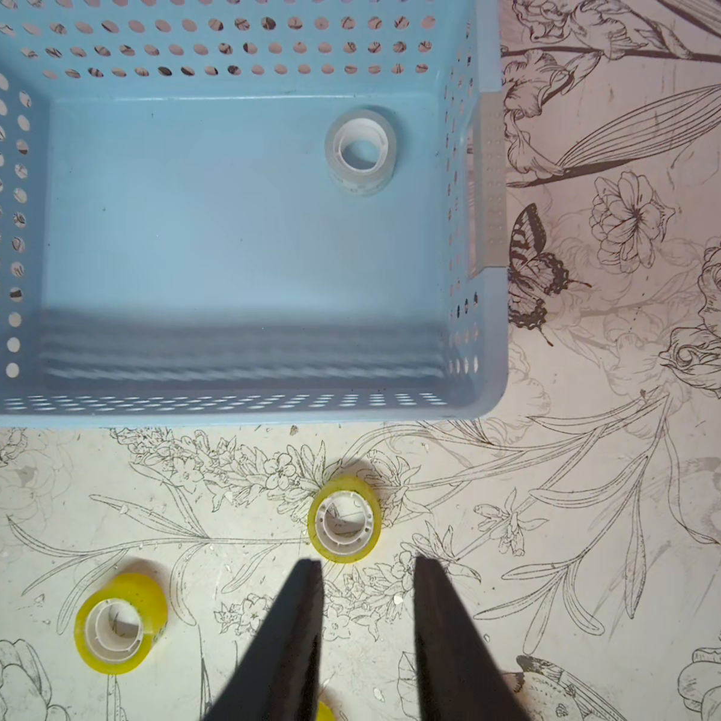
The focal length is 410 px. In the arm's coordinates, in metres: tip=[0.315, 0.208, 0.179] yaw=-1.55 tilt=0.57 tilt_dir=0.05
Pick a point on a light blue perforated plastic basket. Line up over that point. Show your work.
Light blue perforated plastic basket: pixel (194, 289)
Spot straight below the gripper: (375, 466)
Offset right in the picture ≈ -0.123 m
Offset up in the picture ≈ 0.109 m
Picture right, in the arm's axes = (cos(yaw), sin(yaw)) = (cos(-1.55), sin(-1.55)) = (0.021, -1.000)
Picture up, in the arm's axes = (-sin(yaw), cos(yaw)) = (1.000, 0.021)
Move = offset right · picture right + offset up · picture up = -0.123 · (0.021, -1.000) + 0.109 · (1.000, 0.021) = (0.106, 0.125) m
Goal = tip + move = (0.315, 0.208) + (0.106, 0.125) = (0.421, 0.333) m
Length of the move = √(0.106² + 0.125²) = 0.164 m
Lined up before the move (within 0.02 m)? 0.164 ≥ 0.02, so no
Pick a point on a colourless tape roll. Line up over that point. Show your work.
Colourless tape roll: pixel (363, 139)
Spot straight below the gripper: (375, 466)
Offset right in the picture ≈ -0.011 m
Offset up in the picture ≈ 0.204 m
Picture right, in the arm's axes = (cos(yaw), sin(yaw)) = (cos(-1.55), sin(-1.55)) = (0.021, -1.000)
Picture up, in the arm's axes = (-sin(yaw), cos(yaw)) = (1.000, 0.021)
Move = offset right · picture right + offset up · picture up = -0.011 · (0.021, -1.000) + 0.204 · (1.000, 0.021) = (0.204, 0.015) m
Goal = tip + move = (0.315, 0.208) + (0.204, 0.015) = (0.519, 0.223) m
Length of the move = √(0.204² + 0.015²) = 0.205 m
Lined up before the move (within 0.02 m)? 0.205 ≥ 0.02, so no
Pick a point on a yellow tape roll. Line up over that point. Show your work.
Yellow tape roll: pixel (122, 617)
Spot straight below the gripper: (375, 466)
Offset right in the picture ≈ -0.163 m
Offset up in the picture ≈ -0.092 m
Picture right, in the arm's axes = (cos(yaw), sin(yaw)) = (cos(-1.55), sin(-1.55)) = (0.021, -1.000)
Picture up, in the arm's axes = (-sin(yaw), cos(yaw)) = (1.000, 0.021)
Move = offset right · picture right + offset up · picture up = -0.163 · (0.021, -1.000) + (-0.092) · (1.000, 0.021) = (-0.095, 0.161) m
Goal = tip + move = (0.315, 0.208) + (-0.095, 0.161) = (0.220, 0.369) m
Length of the move = √((-0.095)² + 0.161²) = 0.187 m
Lined up before the move (within 0.02 m)? 0.187 ≥ 0.02, so no
